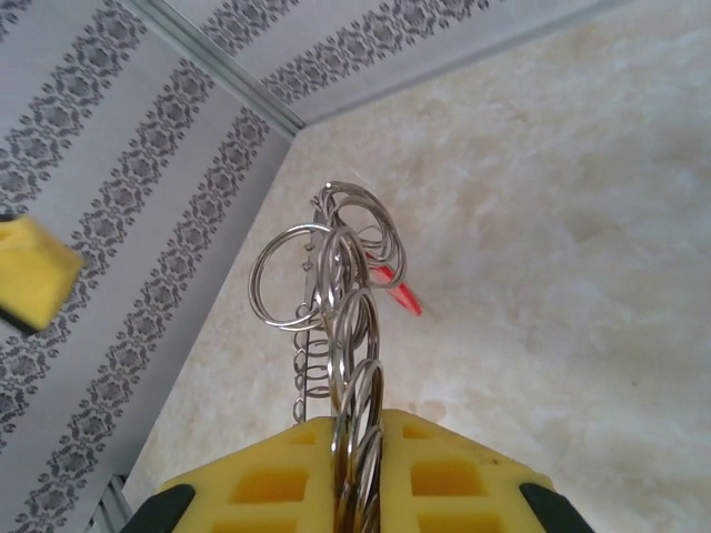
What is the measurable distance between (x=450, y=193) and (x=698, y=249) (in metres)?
0.235

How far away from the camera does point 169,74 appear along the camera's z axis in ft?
2.522

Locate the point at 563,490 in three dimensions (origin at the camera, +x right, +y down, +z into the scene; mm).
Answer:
(129, 136, 268)

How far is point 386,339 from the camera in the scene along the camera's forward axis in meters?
0.434

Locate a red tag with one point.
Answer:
[399, 291]

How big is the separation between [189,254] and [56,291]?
2.094 feet

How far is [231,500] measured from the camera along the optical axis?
0.060 m

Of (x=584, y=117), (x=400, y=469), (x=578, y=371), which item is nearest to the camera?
(x=400, y=469)

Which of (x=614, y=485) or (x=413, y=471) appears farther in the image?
(x=614, y=485)

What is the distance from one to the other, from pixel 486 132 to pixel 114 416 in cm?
72.6

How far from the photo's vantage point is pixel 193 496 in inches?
2.39

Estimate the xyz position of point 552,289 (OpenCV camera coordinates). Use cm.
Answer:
(15.1, 1.4, 33.5)

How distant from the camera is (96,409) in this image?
71.5 centimetres

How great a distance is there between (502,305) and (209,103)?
0.696 m

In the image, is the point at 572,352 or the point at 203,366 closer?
the point at 572,352

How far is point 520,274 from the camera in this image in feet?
1.186

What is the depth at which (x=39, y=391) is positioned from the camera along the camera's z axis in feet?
2.180

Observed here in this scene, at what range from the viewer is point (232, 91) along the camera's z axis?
842 mm
